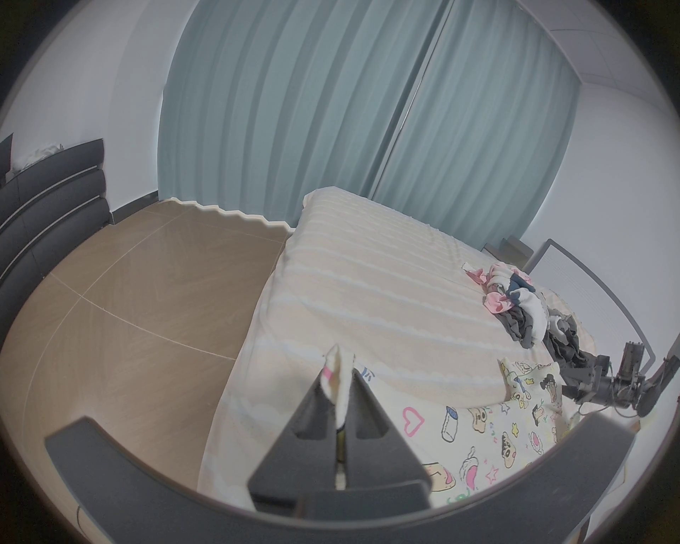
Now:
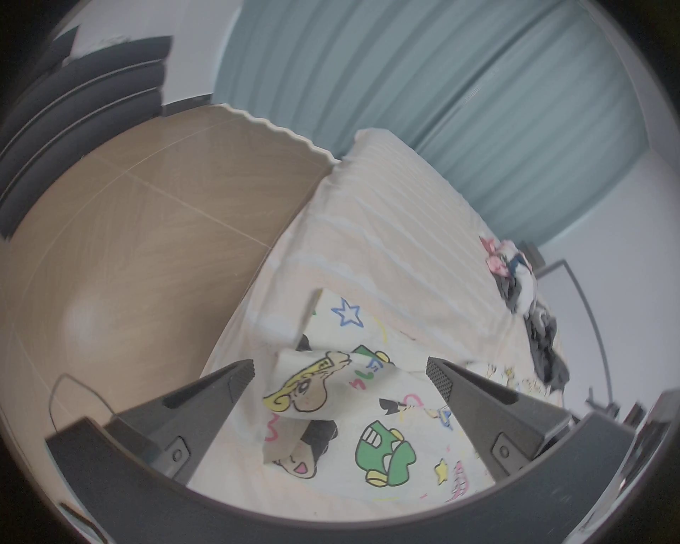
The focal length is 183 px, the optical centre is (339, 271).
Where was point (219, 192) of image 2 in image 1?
[174, 306]
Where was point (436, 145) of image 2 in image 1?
[387, 182]
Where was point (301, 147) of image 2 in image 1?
[255, 226]
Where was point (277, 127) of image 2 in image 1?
[227, 211]
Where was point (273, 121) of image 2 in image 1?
[222, 205]
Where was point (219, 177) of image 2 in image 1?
[172, 287]
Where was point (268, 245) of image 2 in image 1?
[236, 358]
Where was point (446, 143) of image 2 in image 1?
[396, 177]
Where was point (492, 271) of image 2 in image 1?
[494, 313]
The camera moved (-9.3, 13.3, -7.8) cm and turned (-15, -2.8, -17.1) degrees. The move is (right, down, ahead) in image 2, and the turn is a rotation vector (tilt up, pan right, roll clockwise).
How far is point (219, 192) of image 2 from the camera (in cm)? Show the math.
Same point in image 1: (174, 306)
Lens distortion: too large to triangulate
Depth ~ 65.8 cm
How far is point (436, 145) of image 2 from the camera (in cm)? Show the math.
Same point in image 1: (387, 182)
Lens distortion: too large to triangulate
Depth ~ 103.0 cm
